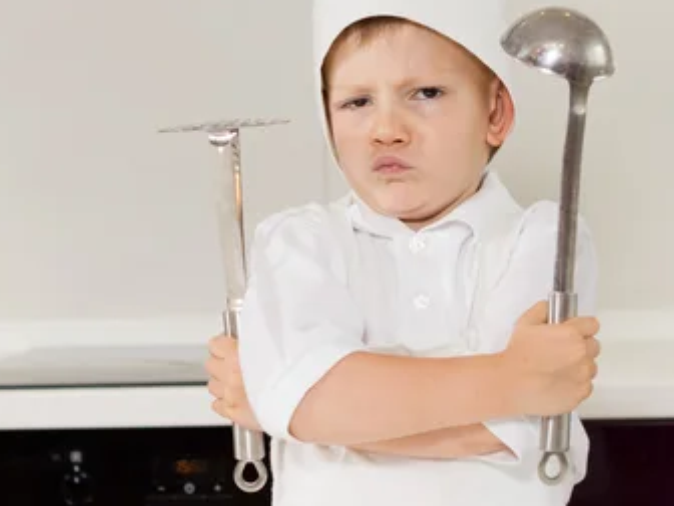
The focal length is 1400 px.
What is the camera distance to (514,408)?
0.86 metres

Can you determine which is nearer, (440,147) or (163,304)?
(440,147)

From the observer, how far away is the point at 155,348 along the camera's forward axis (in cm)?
172

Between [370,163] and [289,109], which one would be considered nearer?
[370,163]

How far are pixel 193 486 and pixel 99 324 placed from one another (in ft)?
1.45

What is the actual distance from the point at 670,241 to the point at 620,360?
0.88 ft

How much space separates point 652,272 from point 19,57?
0.84m

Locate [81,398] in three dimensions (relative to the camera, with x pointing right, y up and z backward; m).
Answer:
(-0.25, -0.14, -1.37)

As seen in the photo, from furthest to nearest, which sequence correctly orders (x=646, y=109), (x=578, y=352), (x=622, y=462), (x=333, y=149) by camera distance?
(x=646, y=109), (x=622, y=462), (x=333, y=149), (x=578, y=352)

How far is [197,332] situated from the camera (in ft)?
5.74

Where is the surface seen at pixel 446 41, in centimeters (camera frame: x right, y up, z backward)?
(7, 14, -96)

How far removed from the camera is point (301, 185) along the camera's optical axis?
1744 mm

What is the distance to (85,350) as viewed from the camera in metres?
1.72

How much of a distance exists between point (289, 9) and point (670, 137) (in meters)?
0.49

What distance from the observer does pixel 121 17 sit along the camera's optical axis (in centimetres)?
176

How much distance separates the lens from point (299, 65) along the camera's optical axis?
174 cm

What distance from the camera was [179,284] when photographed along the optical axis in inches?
69.6

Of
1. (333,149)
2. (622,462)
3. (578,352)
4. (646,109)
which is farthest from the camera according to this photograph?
(646,109)

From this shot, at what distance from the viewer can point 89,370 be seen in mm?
1516

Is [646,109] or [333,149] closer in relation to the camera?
[333,149]

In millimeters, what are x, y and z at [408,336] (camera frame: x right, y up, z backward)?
(50, -58, -973)

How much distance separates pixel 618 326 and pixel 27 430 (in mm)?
730

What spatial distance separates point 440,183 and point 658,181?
809 mm
